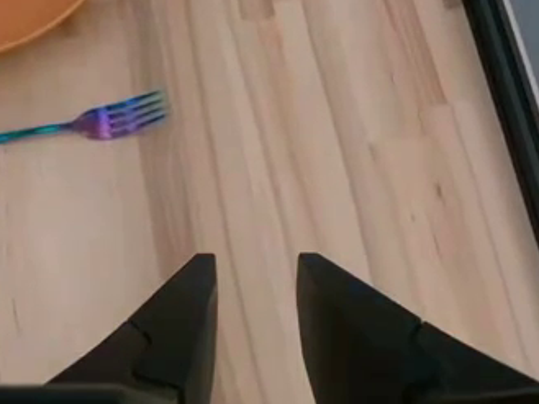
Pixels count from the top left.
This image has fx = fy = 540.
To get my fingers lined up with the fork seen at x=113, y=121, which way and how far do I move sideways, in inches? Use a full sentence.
Lining my fingers up with the fork seen at x=113, y=121 takes a sideways move of 3.2in to the left.
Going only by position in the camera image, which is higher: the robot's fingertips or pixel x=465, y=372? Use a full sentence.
In the camera image, the robot's fingertips appear higher than pixel x=465, y=372.
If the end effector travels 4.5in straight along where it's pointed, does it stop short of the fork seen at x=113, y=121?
yes
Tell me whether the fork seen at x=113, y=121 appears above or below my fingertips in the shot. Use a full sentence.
The fork seen at x=113, y=121 appears above the fingertips in the shot.
